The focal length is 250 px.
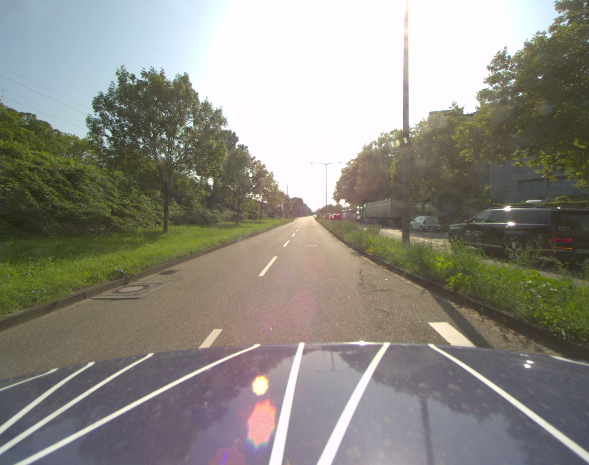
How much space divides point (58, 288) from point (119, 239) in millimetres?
8569

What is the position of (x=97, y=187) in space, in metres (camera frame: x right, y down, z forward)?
(-14.10, -3.29, 18.39)

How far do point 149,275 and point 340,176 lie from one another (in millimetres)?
73140

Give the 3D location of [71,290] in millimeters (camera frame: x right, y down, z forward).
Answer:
(-4425, 1129, 5240)

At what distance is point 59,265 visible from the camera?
7.14 meters

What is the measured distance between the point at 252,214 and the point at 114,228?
106 ft

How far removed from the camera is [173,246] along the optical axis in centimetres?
1174

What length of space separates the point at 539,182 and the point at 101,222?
2931 inches

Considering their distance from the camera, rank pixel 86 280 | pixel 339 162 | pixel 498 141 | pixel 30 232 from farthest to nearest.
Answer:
1. pixel 339 162
2. pixel 498 141
3. pixel 30 232
4. pixel 86 280

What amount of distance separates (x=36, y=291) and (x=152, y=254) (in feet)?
11.9

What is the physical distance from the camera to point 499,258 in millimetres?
9095

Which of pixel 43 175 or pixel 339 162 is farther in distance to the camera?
pixel 339 162

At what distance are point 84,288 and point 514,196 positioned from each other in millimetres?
67473

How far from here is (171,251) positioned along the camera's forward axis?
375 inches

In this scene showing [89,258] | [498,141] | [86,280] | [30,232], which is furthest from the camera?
[498,141]

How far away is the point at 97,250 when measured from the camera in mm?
9460

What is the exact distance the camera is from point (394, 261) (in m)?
6.83

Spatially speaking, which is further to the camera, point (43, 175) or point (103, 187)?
point (103, 187)

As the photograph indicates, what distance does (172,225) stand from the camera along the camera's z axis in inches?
786

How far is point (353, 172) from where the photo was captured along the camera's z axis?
58.3 metres

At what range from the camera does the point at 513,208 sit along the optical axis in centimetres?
3113

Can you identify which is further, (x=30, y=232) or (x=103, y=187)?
(x=103, y=187)

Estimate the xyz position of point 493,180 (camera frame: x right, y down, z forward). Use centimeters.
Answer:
(4769, -1241, 5775)
